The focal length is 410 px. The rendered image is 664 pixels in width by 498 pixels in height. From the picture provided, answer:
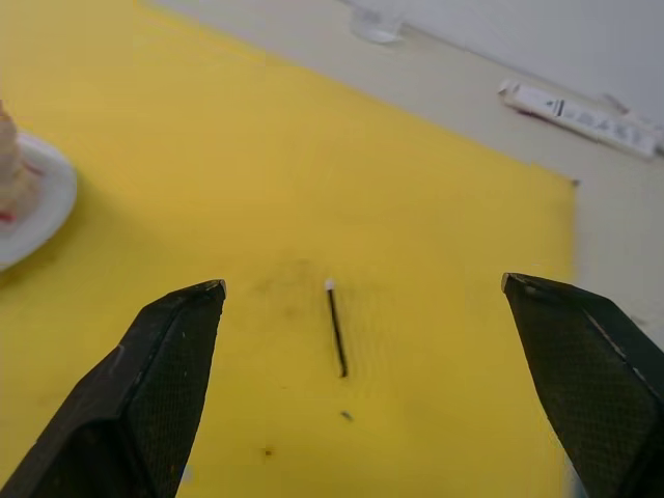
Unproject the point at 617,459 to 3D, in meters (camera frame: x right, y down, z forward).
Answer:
(0.045, 0.033, 0.063)

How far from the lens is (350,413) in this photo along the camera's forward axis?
16.9 centimetres

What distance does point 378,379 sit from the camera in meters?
0.184

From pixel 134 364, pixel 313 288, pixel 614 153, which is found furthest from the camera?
pixel 614 153

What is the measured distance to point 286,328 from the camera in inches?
7.59

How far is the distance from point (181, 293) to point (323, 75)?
33.6 cm

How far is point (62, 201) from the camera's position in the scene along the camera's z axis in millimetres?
202

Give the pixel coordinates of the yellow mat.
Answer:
(436, 209)

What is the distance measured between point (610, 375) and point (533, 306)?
25 mm

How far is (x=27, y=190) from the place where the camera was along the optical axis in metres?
0.192

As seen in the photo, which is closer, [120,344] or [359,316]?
[120,344]

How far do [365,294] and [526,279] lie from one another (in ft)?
0.417

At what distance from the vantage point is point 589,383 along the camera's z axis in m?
0.069

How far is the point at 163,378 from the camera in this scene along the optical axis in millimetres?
66

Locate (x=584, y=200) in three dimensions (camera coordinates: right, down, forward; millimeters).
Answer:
(213, -38, 339)

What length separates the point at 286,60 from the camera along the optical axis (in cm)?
37.7

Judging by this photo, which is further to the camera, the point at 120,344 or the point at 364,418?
the point at 364,418
